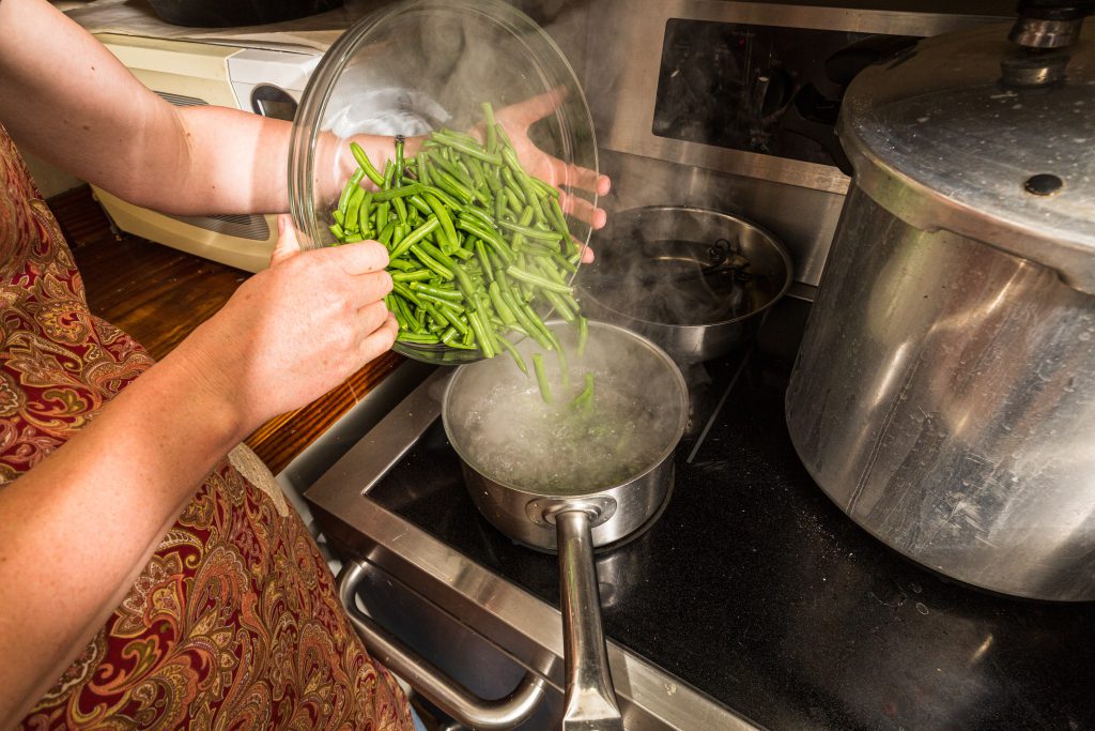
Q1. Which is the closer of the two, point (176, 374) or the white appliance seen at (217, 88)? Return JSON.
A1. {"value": "point (176, 374)"}

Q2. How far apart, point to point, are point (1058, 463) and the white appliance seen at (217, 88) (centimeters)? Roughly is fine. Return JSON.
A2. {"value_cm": 74}

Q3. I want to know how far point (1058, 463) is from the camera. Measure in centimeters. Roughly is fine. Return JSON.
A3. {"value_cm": 39}

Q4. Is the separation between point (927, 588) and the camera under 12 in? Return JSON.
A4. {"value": false}

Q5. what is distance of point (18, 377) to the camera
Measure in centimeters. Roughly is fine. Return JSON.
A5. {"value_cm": 41}

